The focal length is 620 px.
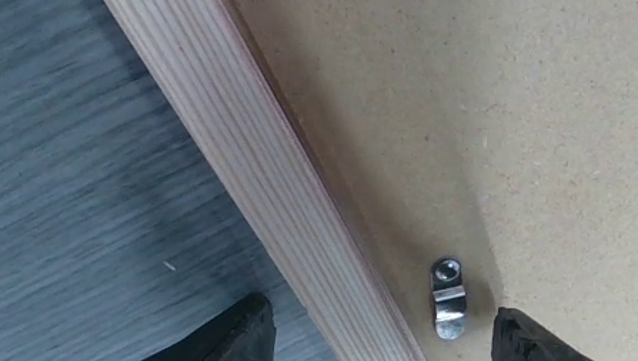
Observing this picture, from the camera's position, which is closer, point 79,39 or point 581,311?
point 79,39

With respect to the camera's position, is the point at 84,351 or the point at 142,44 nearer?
the point at 142,44

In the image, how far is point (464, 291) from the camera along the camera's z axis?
15.7cm

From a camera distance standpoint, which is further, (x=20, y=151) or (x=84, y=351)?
(x=84, y=351)

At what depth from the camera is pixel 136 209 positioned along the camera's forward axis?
0.449 ft

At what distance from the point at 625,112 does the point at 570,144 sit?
0.015 m

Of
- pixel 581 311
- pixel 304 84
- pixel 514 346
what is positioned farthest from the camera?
pixel 581 311

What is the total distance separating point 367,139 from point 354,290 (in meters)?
0.036

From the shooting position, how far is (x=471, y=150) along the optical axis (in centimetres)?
14.2

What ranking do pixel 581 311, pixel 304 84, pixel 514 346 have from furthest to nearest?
pixel 581 311, pixel 304 84, pixel 514 346

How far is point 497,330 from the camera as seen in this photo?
13.1 centimetres

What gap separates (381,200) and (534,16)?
0.173 ft

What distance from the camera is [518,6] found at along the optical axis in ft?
0.421

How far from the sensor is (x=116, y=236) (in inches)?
5.46

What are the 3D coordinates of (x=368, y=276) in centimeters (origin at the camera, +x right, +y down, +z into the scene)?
(1.2, 2.3, 14.4)

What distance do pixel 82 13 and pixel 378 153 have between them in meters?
0.065

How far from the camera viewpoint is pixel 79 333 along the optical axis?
0.485 ft

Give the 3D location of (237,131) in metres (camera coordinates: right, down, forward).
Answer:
(-0.016, -0.009, 0.127)

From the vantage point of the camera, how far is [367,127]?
0.139 m

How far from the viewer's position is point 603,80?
13.7 centimetres

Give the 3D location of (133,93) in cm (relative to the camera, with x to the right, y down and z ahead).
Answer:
(-3.6, -1.7, 12.7)

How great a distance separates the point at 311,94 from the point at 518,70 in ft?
0.150

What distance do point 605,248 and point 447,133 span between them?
0.188 feet
